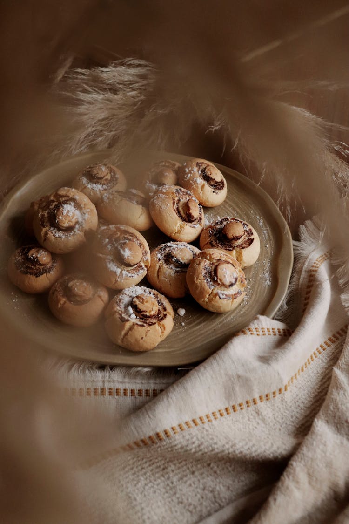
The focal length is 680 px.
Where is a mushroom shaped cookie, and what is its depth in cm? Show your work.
Position in the image: (138, 318)
Edge pixels: (105, 325), (172, 311)
Apparent span = √((172 − 105)² + (325 − 311)²) = 68 px
Real span ≈ 4.8 cm
Depth = focal length × real span / apparent span = 680 × 4.8 / 68 = 48.0 cm
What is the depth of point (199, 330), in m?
0.50
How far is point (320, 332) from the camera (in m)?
0.51
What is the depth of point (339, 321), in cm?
52.4
